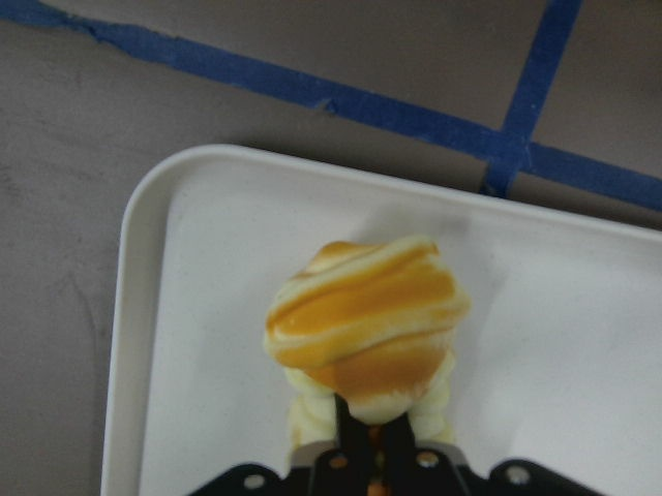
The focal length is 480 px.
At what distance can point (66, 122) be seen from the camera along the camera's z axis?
0.530 ft

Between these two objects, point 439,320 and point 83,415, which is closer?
point 439,320

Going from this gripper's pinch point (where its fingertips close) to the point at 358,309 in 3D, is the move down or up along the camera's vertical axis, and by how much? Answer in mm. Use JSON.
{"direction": "up", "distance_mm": 42}

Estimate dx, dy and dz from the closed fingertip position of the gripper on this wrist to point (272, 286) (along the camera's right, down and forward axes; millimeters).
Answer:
(-34, -45, 10)

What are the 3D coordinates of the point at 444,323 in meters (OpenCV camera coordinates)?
(0.030, 0.022, 0.136)

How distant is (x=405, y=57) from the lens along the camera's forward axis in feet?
0.491

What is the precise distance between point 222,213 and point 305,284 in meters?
0.046

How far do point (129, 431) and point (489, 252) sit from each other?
5.90 inches

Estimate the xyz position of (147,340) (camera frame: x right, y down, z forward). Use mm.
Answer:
(-70, 35, 176)

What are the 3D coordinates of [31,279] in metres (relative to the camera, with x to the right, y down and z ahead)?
(-0.113, 0.013, 0.177)

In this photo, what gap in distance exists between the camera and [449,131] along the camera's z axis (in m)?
0.154

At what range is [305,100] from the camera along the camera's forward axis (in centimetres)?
15.5

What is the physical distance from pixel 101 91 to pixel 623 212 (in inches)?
6.98

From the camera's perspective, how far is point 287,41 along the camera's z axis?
151 mm

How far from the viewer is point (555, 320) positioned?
6.53 inches

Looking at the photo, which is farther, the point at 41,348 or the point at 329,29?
the point at 41,348

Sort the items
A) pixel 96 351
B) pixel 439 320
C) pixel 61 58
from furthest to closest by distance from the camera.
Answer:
pixel 96 351, pixel 61 58, pixel 439 320

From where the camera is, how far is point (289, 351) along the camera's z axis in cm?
13.4

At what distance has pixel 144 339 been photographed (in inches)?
6.90

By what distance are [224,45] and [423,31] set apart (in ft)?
0.205

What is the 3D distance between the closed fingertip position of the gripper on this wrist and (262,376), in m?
0.045

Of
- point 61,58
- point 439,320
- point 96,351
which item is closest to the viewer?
point 439,320

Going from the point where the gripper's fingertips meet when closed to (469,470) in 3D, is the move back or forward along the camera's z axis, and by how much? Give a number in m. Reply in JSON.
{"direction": "back", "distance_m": 0.044}

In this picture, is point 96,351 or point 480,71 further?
point 96,351

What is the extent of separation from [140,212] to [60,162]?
0.037m

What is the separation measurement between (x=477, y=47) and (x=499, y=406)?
125 mm

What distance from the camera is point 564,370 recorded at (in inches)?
6.70
